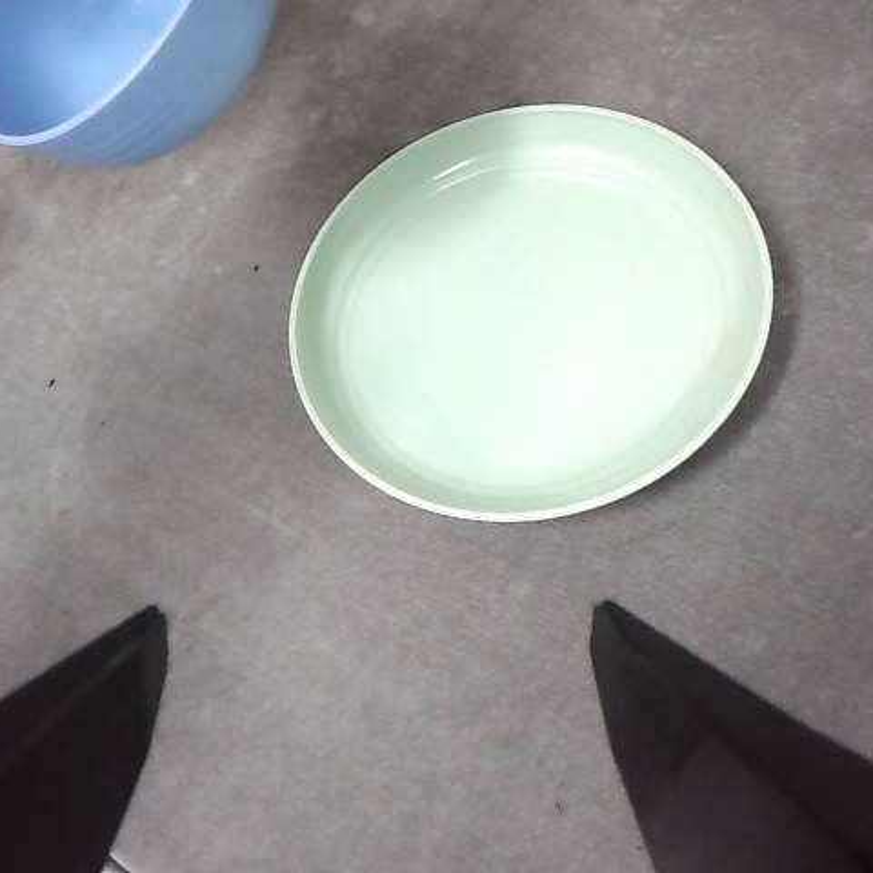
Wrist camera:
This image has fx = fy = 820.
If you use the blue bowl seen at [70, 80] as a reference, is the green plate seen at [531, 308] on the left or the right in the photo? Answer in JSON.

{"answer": "right"}

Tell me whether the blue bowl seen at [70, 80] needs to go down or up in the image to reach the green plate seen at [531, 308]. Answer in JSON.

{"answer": "down"}

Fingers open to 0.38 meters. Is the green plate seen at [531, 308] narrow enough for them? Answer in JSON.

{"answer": true}

